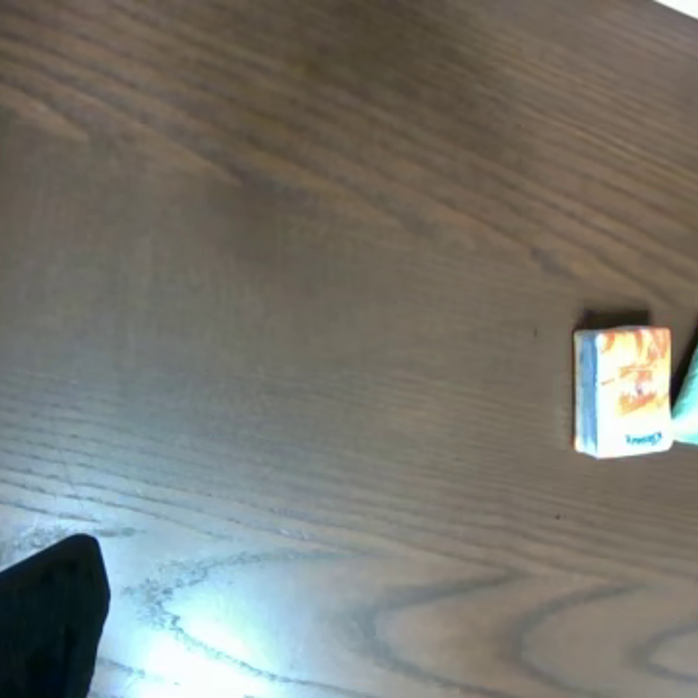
The packet seen at (623, 417) measures 2.1 inches across.
